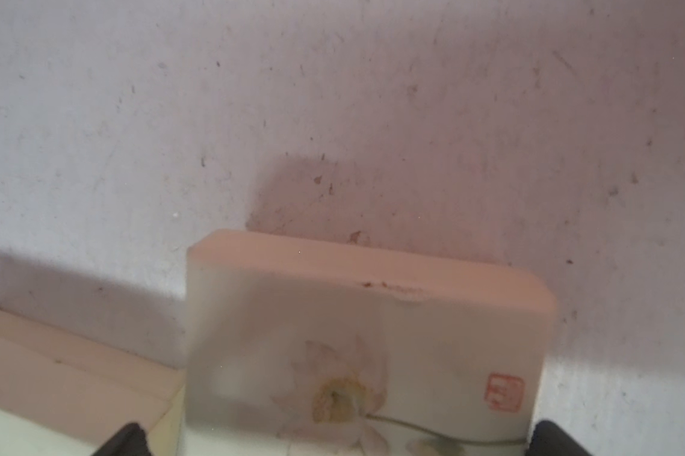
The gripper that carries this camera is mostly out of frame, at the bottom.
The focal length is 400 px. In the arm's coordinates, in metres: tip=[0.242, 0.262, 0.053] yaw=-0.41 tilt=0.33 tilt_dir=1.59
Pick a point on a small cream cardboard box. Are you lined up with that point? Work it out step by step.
Small cream cardboard box: pixel (337, 445)
Where the gripper would land: (343, 439)
Offset right in the picture ≈ -0.001 m
Offset up in the picture ≈ -0.002 m
Picture right, in the arm's axes = (cos(yaw), sin(yaw)) = (cos(-0.41), sin(-0.41)) = (0.917, -0.399)
Picture up, in the arm's axes = (-sin(yaw), cos(yaw)) = (0.399, 0.917)
Move = offset right × picture right + offset up × picture up = -0.001 × (0.917, -0.399) + (-0.002) × (0.399, 0.917) = (-0.002, -0.001) m
Target = tip + move = (0.242, 0.262) + (-0.002, -0.001) = (0.240, 0.261) m
Distance to move = √((-0.002)² + (-0.001)²) = 0.002 m
Lined up (within 0.02 m)? 0.002 < 0.02, so yes
